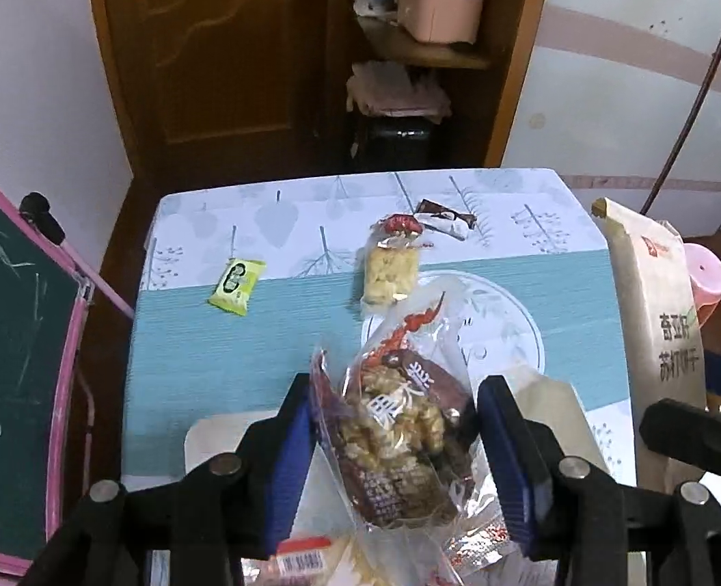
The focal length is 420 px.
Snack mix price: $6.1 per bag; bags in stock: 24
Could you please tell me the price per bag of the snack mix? The snack mix costs $6.1 per bag.
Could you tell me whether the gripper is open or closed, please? The gripper is open, with its jaws on either side of a snack packet.
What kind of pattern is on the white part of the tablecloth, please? Leaf and plant prints
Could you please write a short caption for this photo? A gripper reaches over a table scattered with packaged snacks.
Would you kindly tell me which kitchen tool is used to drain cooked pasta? A colander
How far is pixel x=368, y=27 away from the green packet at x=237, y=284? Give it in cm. 93.3 centimetres
